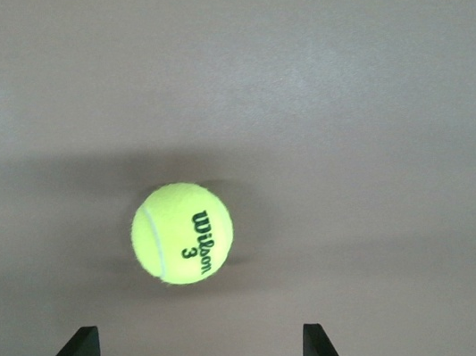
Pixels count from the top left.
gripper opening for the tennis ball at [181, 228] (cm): 6.6
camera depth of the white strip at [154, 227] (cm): 21.4
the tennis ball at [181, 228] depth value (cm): 21.1
